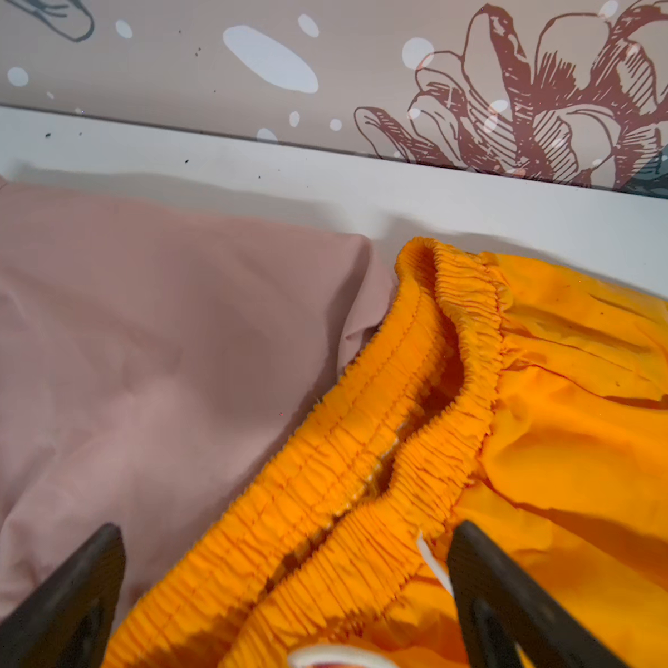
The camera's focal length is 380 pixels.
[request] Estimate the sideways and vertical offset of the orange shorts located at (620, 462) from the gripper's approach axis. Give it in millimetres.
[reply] 186 millimetres to the right, 68 millimetres down
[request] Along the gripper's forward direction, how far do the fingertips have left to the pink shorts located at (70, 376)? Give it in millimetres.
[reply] 90 millimetres
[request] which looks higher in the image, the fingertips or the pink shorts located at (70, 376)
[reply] the pink shorts located at (70, 376)
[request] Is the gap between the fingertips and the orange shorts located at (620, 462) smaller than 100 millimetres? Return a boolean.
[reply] false
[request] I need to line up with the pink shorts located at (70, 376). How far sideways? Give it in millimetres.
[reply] 100 millimetres to the left
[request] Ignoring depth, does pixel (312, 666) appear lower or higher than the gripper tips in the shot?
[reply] lower
